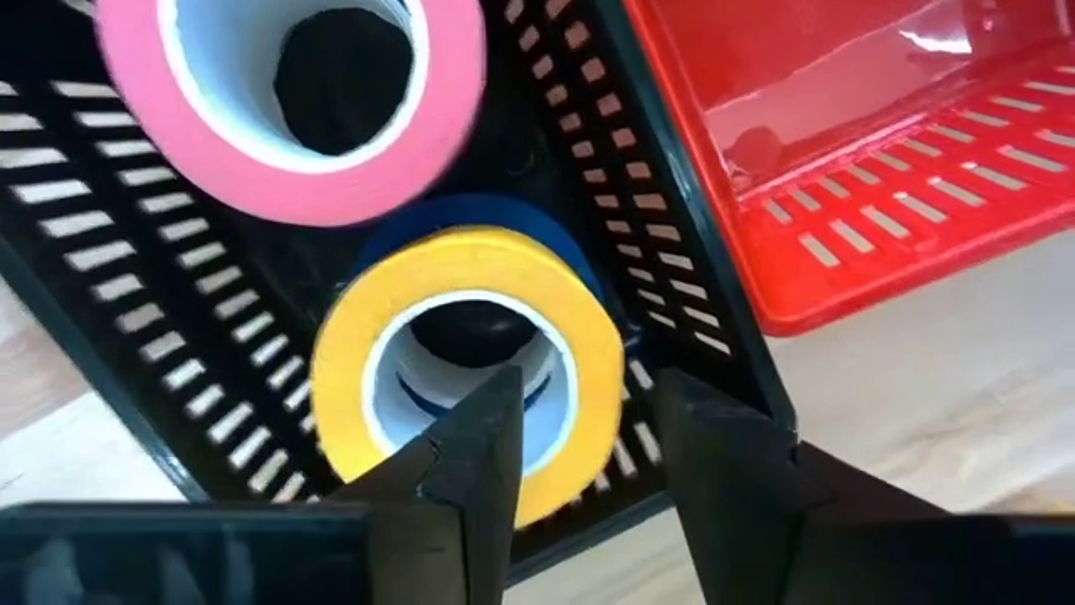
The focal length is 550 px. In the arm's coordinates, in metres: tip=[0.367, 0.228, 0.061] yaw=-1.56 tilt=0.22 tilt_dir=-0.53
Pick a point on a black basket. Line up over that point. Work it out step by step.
Black basket: pixel (177, 291)
Where the gripper would land: (591, 402)
Error right in the image ~ -0.087 m
Error up in the image ~ 0.022 m
Image right, in the arm's axes = (cos(yaw), sin(yaw)) = (cos(-1.56), sin(-1.56)) = (0.011, -1.000)
Image up, in the arm's axes = (-sin(yaw), cos(yaw)) = (1.000, 0.011)
Move = error right * image right + error up * image up = -0.087 * (0.011, -1.000) + 0.022 * (1.000, 0.011) = (0.021, 0.087) m
New position = tip + move = (0.367, 0.228) + (0.021, 0.087) = (0.388, 0.315) m
Distance to move = sqrt(0.021**2 + 0.087**2) = 0.089 m
Lined up to begin with (within 0.02 m)? 0.089 >= 0.02, so no
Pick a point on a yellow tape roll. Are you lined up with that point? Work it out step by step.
Yellow tape roll: pixel (476, 263)
Where the gripper would land: (591, 402)
Error right in the image ~ -0.022 m
Error up in the image ~ 0.028 m
Image right, in the arm's axes = (cos(yaw), sin(yaw)) = (cos(-1.56), sin(-1.56)) = (0.011, -1.000)
Image up, in the arm's axes = (-sin(yaw), cos(yaw)) = (1.000, 0.011)
Move = error right * image right + error up * image up = -0.022 * (0.011, -1.000) + 0.028 * (1.000, 0.011) = (0.028, 0.022) m
New position = tip + move = (0.367, 0.228) + (0.028, 0.022) = (0.395, 0.250) m
Distance to move = sqrt(0.028**2 + 0.022**2) = 0.036 m
Lined up (within 0.02 m)? 0.036 >= 0.02, so no
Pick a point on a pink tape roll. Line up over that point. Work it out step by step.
Pink tape roll: pixel (192, 49)
Where the gripper would land: (591, 402)
Error right in the image ~ -0.069 m
Error up in the image ~ 0.065 m
Image right, in the arm's axes = (cos(yaw), sin(yaw)) = (cos(-1.56), sin(-1.56)) = (0.011, -1.000)
Image up, in the arm's axes = (-sin(yaw), cos(yaw)) = (1.000, 0.011)
Move = error right * image right + error up * image up = -0.069 * (0.011, -1.000) + 0.065 * (1.000, 0.011) = (0.064, 0.070) m
New position = tip + move = (0.367, 0.228) + (0.064, 0.070) = (0.431, 0.298) m
Distance to move = sqrt(0.064**2 + 0.070**2) = 0.095 m
Lined up to begin with (within 0.02 m)? 0.095 >= 0.02, so no
